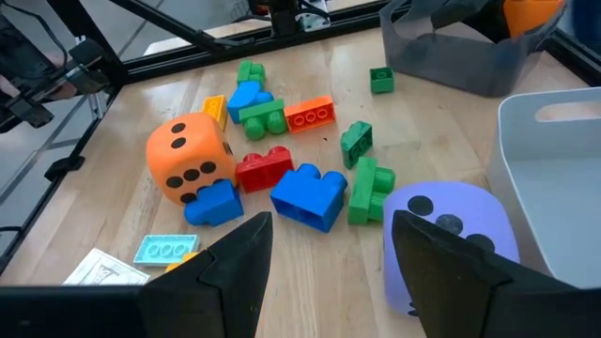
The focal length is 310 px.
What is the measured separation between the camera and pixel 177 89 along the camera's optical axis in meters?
0.568

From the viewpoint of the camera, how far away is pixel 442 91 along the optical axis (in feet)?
1.336

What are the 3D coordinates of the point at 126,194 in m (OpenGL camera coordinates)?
(-0.234, -0.033, -0.404)

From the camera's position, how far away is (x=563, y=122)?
0.271 metres

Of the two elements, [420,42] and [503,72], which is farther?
[420,42]

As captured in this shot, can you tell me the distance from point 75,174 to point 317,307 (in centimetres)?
42.6

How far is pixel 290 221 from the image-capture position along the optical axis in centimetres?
32.3

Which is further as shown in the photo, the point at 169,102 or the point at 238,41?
the point at 238,41

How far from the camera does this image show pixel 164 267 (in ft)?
1.034

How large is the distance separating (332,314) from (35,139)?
2.813 m

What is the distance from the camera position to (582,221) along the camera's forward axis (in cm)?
25.9

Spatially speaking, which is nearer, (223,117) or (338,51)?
(223,117)

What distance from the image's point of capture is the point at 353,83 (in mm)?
465

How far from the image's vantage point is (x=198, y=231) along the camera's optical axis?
1.113ft

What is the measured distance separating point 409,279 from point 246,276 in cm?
4.9

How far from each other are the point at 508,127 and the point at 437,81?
0.519 ft

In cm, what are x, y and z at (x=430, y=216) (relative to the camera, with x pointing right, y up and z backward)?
(8.8, -3.2, -20.8)
